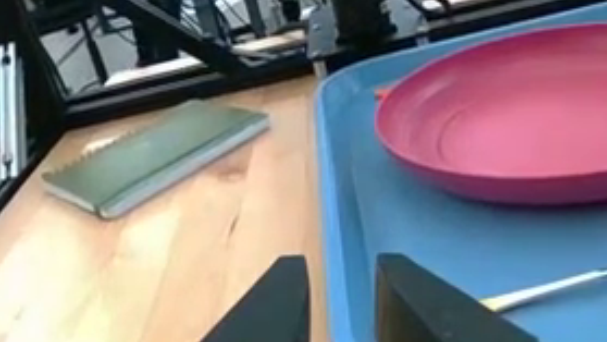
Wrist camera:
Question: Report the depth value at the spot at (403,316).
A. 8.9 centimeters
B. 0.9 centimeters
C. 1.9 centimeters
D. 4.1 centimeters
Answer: A.

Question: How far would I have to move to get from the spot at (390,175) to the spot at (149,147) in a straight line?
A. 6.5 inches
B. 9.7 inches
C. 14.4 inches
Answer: B.

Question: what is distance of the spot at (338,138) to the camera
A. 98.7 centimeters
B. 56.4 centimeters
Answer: B.

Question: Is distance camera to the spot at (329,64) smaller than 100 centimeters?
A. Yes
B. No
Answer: A.

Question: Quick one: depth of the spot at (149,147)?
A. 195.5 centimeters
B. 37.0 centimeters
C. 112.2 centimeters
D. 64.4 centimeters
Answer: D.

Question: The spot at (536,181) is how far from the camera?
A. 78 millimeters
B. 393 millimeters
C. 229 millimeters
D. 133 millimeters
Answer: B.

